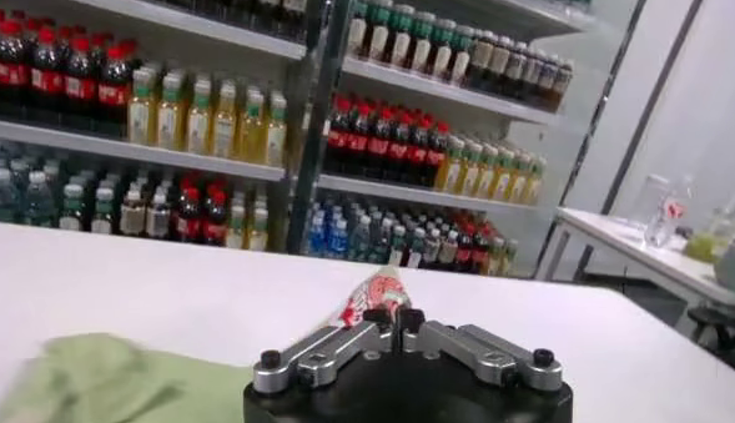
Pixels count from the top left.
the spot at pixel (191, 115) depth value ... 114.0 cm
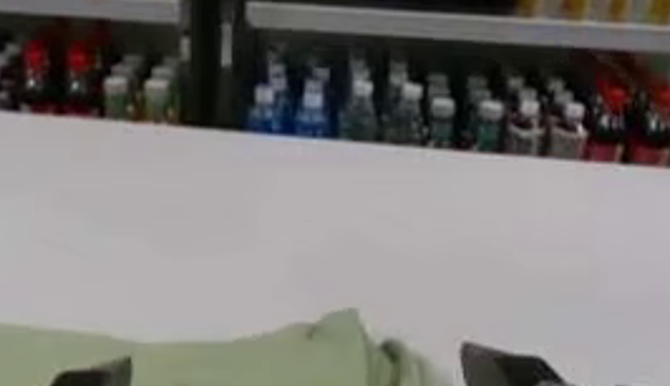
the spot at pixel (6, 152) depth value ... 59.5 cm
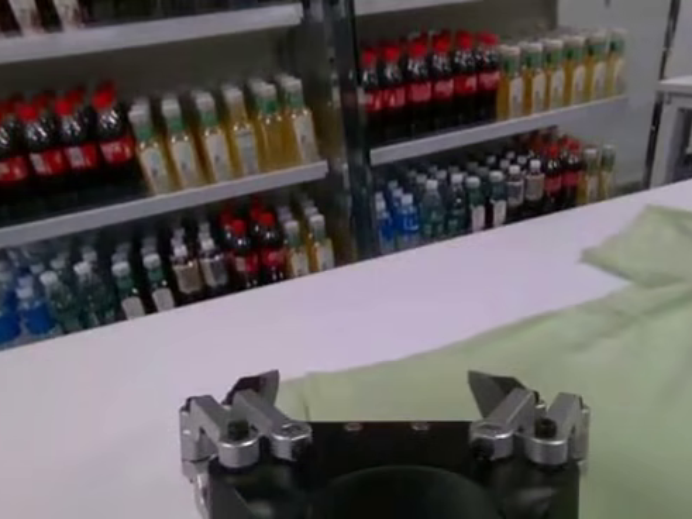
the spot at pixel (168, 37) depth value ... 98.1 cm
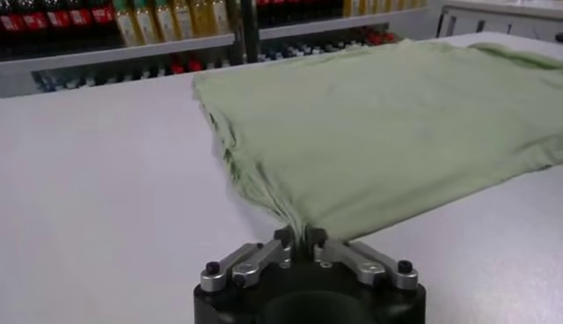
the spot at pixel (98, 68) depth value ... 133.3 cm
